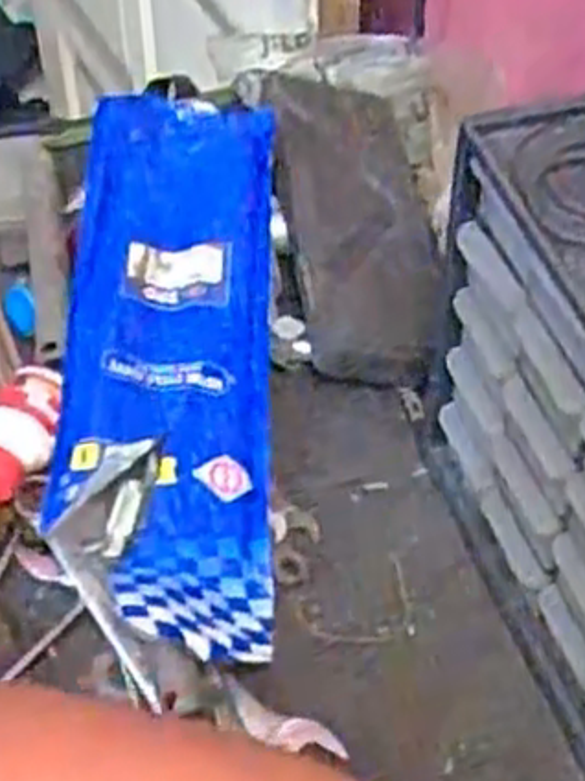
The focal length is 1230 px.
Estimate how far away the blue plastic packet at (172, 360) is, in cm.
65.7
